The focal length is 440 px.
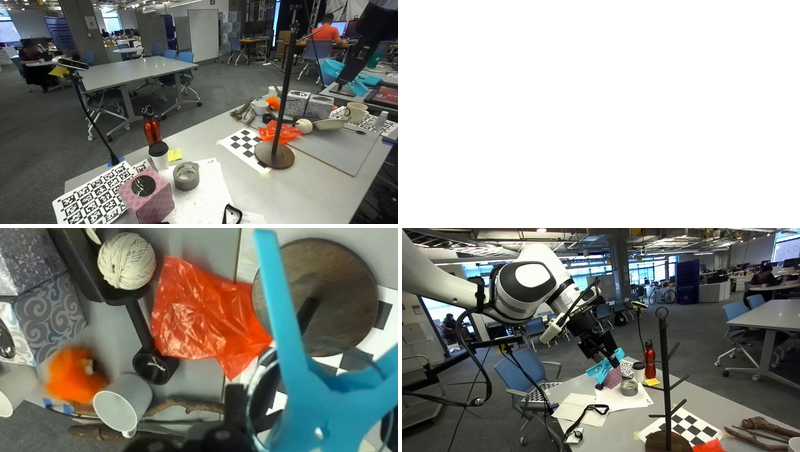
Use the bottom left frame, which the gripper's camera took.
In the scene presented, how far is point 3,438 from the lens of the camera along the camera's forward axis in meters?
2.883

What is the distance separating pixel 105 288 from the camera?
26.81 inches

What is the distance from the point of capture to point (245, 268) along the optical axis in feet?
2.040

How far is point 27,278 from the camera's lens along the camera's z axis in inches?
25.88

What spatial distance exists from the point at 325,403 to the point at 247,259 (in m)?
0.484

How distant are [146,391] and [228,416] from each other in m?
0.683

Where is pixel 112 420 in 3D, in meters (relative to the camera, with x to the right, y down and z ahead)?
(-0.158, 0.148, 0.811)

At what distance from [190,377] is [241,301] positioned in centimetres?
19.3

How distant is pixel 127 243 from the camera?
24.35 inches

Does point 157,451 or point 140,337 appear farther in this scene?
point 140,337

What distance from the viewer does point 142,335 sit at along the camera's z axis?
71.4cm

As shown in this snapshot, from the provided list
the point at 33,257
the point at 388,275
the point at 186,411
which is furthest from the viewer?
the point at 186,411

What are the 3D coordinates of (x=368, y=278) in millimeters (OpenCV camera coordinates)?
(213, -77, 535)

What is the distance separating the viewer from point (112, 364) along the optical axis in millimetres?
841

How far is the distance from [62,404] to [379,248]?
2.380 ft

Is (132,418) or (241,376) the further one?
(132,418)

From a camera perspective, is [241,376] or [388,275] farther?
[241,376]

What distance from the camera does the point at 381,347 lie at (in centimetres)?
58.5

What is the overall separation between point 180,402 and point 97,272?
265mm

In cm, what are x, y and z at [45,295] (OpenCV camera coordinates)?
(-24.0, -7.0, 70.8)

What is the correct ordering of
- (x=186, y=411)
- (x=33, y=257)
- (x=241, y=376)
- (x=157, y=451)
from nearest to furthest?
(x=157, y=451)
(x=33, y=257)
(x=241, y=376)
(x=186, y=411)

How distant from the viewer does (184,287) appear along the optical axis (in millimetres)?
642

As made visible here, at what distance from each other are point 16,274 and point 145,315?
0.650 feet
